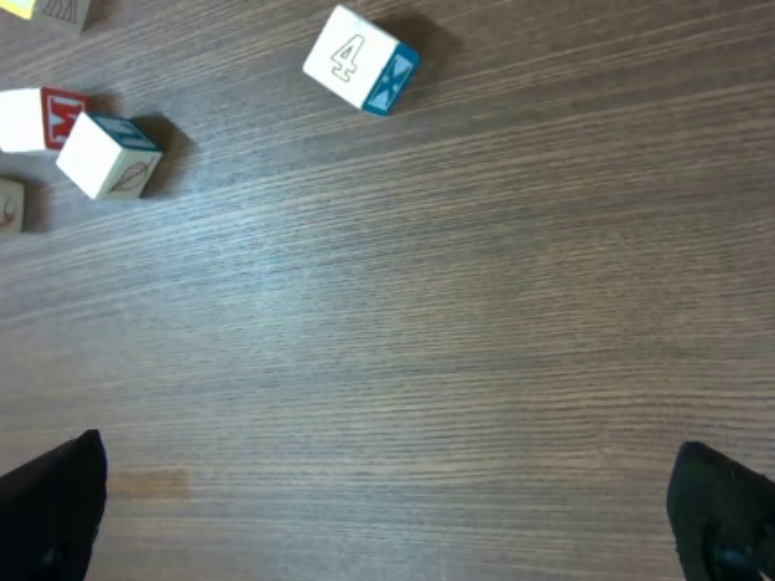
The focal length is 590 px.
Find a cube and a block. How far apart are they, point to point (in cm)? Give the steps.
Cube: at (110, 157), depth ≈ 27.0 cm
Block: at (363, 64), depth ≈ 22.6 cm
Gap in the image plane ≈ 12.2 cm
Depth gap = 27.0 - 22.6 = 4.4 cm
Total distance = sqrt(gap in the image plane^2 + depth gap^2) = sqrt(12.2^2 + 4.4^2) = 13.0 cm
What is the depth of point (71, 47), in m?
0.308
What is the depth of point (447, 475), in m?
0.263
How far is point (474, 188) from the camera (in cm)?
24.7
